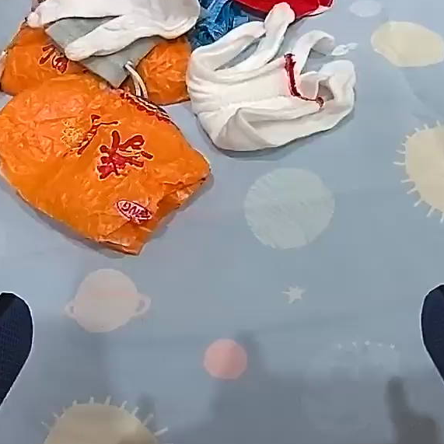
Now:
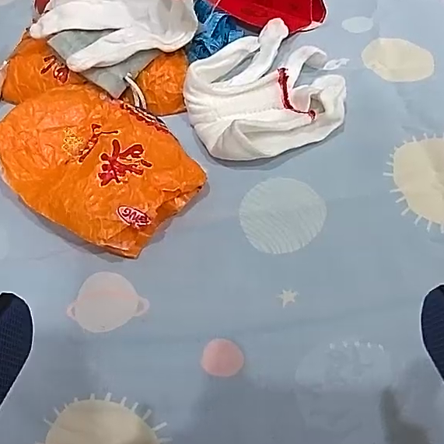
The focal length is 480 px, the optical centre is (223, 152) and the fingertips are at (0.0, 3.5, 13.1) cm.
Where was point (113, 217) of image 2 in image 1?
[112, 212]
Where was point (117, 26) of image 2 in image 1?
[117, 12]
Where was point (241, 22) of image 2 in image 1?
[246, 7]
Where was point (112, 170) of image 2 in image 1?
[111, 162]
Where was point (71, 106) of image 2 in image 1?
[70, 96]
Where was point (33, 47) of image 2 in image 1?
[32, 36]
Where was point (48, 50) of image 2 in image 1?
[47, 39]
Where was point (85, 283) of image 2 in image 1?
[85, 280]
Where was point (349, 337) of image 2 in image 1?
[357, 337]
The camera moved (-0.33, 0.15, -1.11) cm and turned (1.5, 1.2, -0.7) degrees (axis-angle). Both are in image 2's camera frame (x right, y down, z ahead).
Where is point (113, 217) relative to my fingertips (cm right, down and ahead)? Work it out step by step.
In image 1: (112, 212)
Lens distortion: small
With the camera's turn undone = (112, 212) rotated by (-1.5, -1.2, 0.7) degrees = (100, 224)
Shift in x = 100 - 113 = -13 px
Pixels from centre = 100 - 223 = -123 px
Depth = (focal length * move right - pixels from centre * move ahead) / shift = (480 * (-0.33) - (-123) * (-1.11)) / (-13) = (-158.4 - 136.53) / (-13) = -294.93 / (-13) = 22.7 cm
Right of the camera ≈ -5.4 cm
Down from the camera ≈ 3.2 cm
Offset = (right, down, depth) - fingertips = (-5.4, 3.2, 22.7) - (0.0, 3.5, 13.1) = (-5.4, -0.3, 9.6) cm
Between the fingers? no
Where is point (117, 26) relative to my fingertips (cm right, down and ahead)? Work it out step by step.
In image 1: (117, 12)
Lens distortion: small
With the camera's turn undone = (117, 12) rotated by (-1.5, -1.2, 0.7) degrees = (109, 24)
Shift in x = 109 - 117 = -8 px, too small to triangulate
Estimated depth ≈ 31.2 cm
Right of the camera ≈ -7.2 cm
Down from the camera ≈ -8.5 cm
Offset = (right, down, depth) - fingertips = (-7.2, -8.5, 31.2) - (0.0, 3.5, 13.1) = (-7.2, -12.0, 18.1) cm
Between the fingers? no
